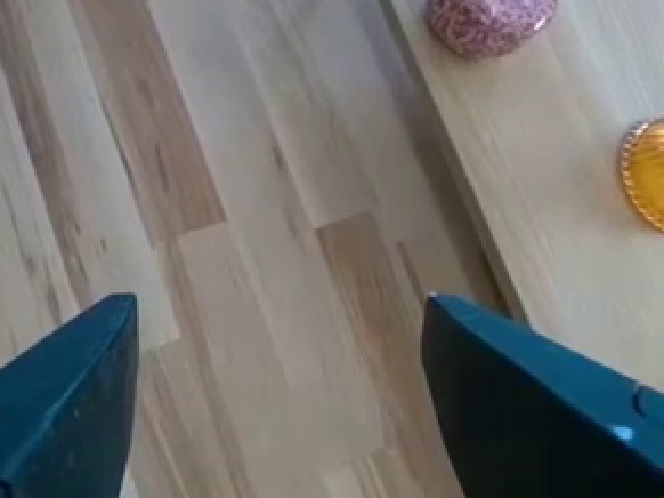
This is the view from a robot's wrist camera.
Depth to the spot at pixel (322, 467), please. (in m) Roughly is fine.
Roughly 0.38 m
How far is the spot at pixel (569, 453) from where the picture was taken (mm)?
Roughly 76 mm
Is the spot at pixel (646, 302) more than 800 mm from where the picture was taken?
Nope
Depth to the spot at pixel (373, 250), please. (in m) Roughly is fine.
Roughly 0.42 m
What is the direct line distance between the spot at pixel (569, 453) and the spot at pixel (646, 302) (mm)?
Roughly 377 mm
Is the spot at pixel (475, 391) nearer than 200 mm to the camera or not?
Yep
